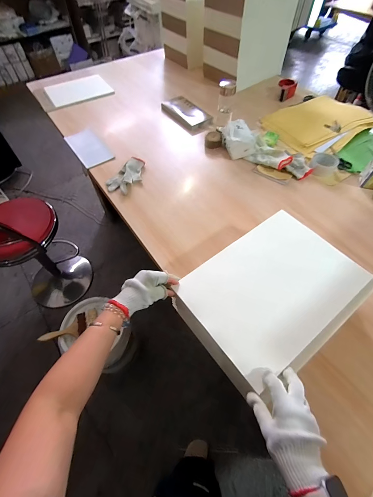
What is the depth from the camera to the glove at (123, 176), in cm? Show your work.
Edges: (141, 159), (109, 192)
Physical size across the view ≈ 17.0 cm
Apparent size = √((141 - 109)² + (192 - 159)²) = 46 px
Focal length ≈ 240 px
Depth = focal length · physical size / apparent size = 240 · 17.0 / 46 = 88.7 cm
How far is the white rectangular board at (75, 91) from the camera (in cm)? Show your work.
Edges: (48, 98), (108, 83)
Physical size across the view ≈ 33.4 cm
Apparent size = √((108 - 48)² + (98 - 83)²) = 62 px
Depth = focal length · physical size / apparent size = 240 · 33.4 / 62 = 129.3 cm
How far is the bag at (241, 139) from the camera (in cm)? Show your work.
Edges: (239, 119), (239, 159)
Physical size across the view ≈ 15.6 cm
Apparent size = 159 - 119 = 40 px
Depth = focal length · physical size / apparent size = 240 · 15.6 / 40 = 93.6 cm
